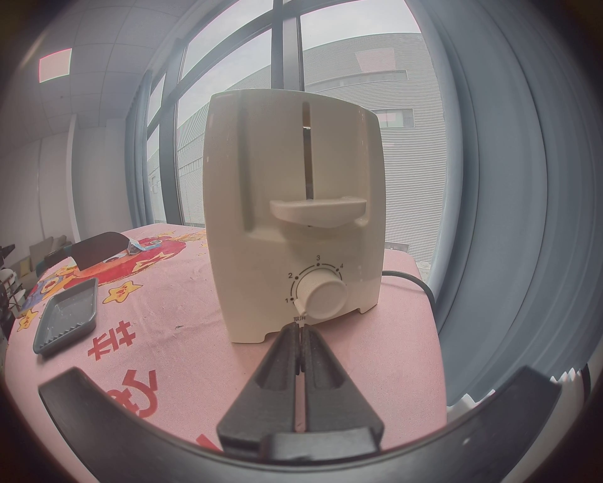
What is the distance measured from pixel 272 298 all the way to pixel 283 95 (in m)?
0.119

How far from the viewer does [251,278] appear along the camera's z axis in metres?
0.089

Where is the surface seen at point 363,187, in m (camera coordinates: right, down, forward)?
(0.042, -0.035, 0.102)

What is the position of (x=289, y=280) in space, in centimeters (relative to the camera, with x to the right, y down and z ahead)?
(-0.6, 2.3, 9.3)

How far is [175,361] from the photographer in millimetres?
78

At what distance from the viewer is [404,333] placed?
0.329ft

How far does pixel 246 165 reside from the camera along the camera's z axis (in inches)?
2.92

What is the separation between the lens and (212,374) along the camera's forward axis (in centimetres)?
7.5

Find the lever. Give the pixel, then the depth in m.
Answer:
[317, 211], 0.071 m

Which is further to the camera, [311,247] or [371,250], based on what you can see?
[371,250]

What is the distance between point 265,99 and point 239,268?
9.4 centimetres

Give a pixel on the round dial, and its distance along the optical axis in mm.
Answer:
(321, 297), 90 mm

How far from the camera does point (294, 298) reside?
0.097m

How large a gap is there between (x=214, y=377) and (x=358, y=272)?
0.385 ft

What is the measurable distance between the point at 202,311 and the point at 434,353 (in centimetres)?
19.1

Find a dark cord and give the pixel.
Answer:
(395,274)

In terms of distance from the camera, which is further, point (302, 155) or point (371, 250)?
point (371, 250)

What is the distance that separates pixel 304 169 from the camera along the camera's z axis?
8.8 cm

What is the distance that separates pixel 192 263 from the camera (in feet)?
0.785
